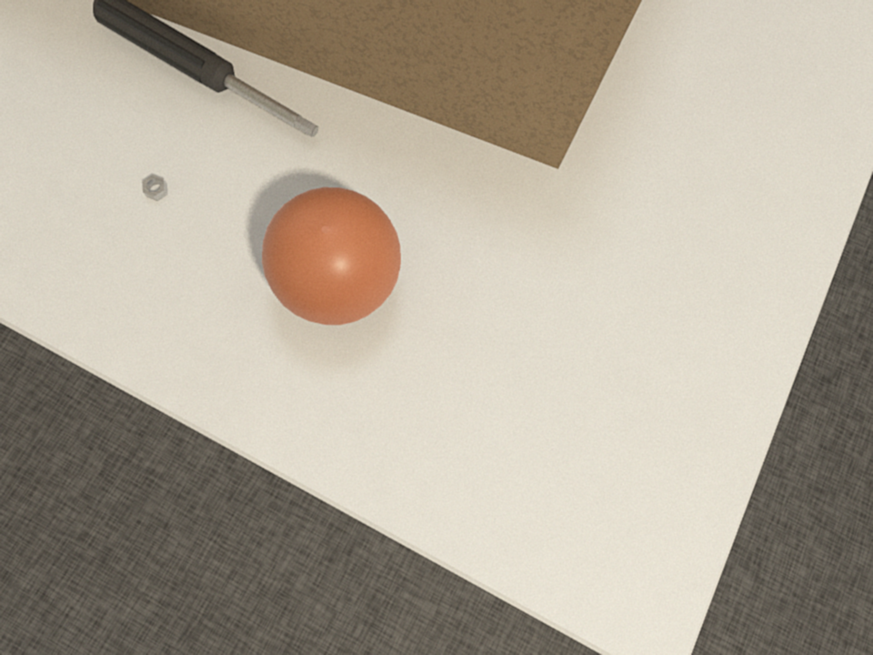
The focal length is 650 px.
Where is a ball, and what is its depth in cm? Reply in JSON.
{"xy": [331, 256], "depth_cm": 24.2}
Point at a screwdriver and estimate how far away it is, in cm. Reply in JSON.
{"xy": [187, 56], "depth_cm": 30.3}
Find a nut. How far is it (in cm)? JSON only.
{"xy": [153, 182], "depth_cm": 30.1}
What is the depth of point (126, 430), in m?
1.14
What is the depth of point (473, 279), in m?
0.30
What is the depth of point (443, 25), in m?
0.26
